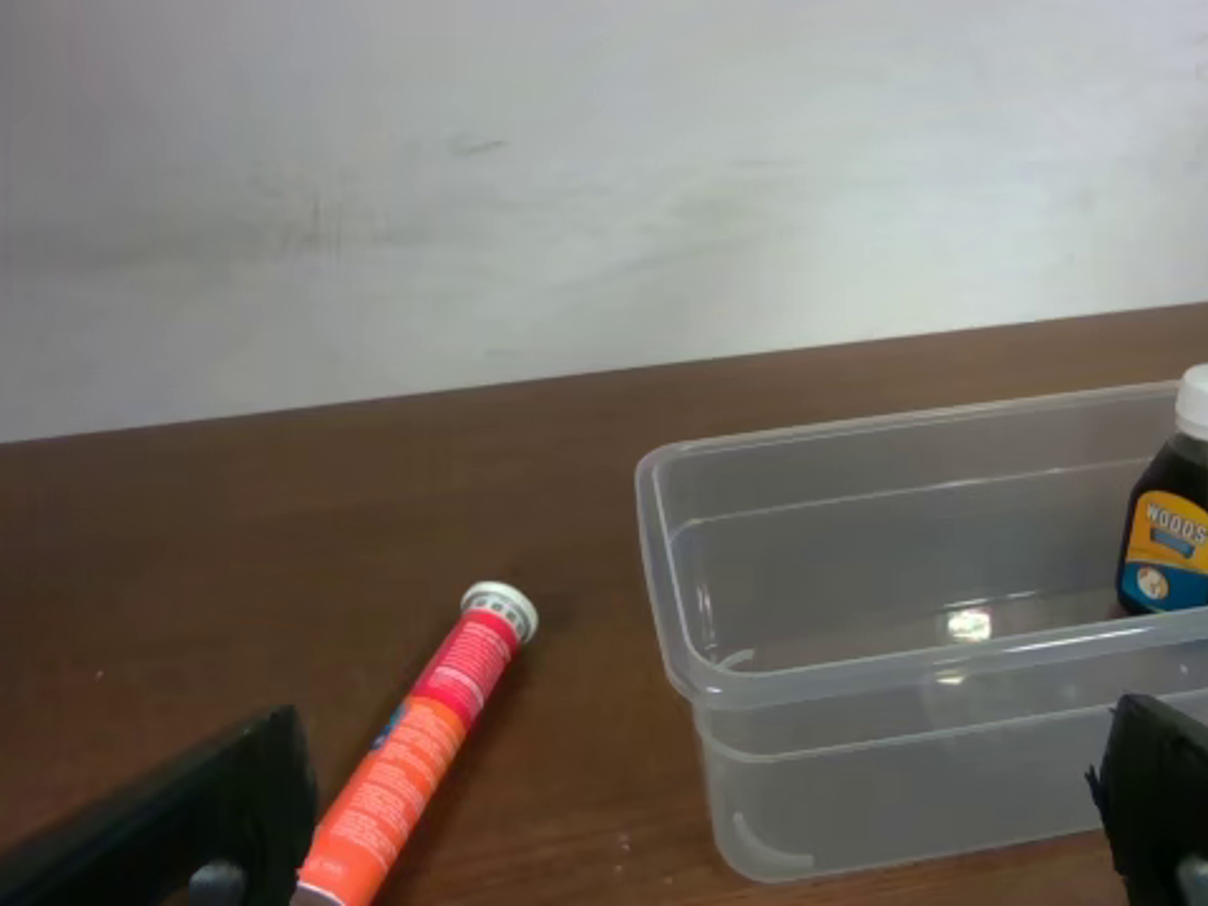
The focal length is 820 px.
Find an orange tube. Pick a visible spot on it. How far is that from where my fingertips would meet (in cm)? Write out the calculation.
Where the fingertips would meet: at (707, 745), depth: about 9.5 cm
Orange tube: at (363, 831), depth: about 25.9 cm
Forward = object depth - fingertip depth = 25.9 - 9.5 = 16.4 cm
Right of the fingertips: about -11.2 cm
Down from the fingertips: about 8.6 cm
Straight-line distance = sqrt(forward^2 + right^2 + down^2) = sqrt(16.4^2 + (-11.2)^2 + 8.6^2) = 21.6 cm
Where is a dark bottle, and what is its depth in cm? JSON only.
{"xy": [1196, 539], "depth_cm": 31.9}
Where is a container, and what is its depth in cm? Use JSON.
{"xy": [950, 592], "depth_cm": 36.6}
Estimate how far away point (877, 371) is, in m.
0.609
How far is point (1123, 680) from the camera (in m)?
0.232
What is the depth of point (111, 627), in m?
0.394
